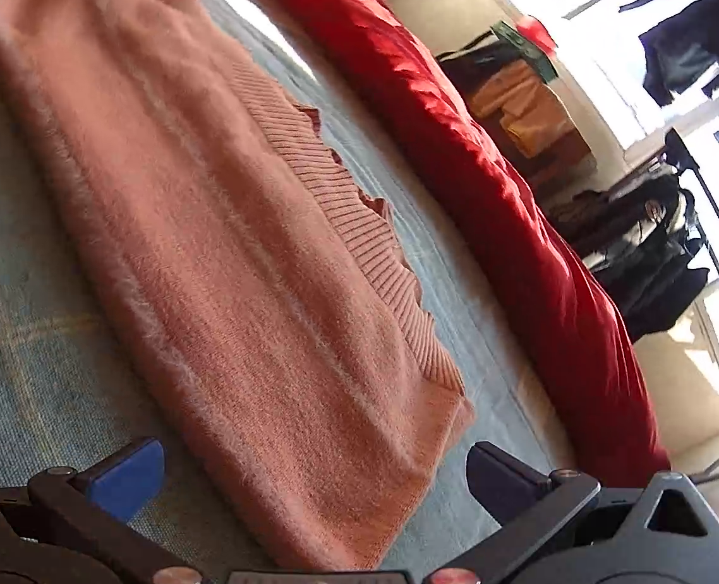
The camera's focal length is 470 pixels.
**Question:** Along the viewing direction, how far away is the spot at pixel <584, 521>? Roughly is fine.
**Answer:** 8 cm

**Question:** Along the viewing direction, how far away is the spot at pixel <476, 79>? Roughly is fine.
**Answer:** 178 cm

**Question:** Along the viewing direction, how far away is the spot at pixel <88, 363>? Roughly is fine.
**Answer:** 16 cm

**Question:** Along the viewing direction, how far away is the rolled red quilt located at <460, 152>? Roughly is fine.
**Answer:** 73 cm

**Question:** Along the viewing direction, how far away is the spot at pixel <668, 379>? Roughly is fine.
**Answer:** 213 cm

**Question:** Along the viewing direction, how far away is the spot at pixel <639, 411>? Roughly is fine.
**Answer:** 71 cm

